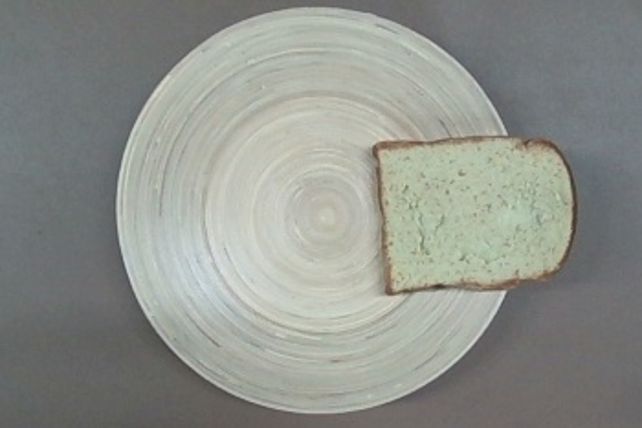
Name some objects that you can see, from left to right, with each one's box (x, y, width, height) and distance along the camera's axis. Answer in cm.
- round white plate: [117, 9, 387, 404]; 55.7 cm
- bread slice: [374, 136, 202, 158]; 51.5 cm

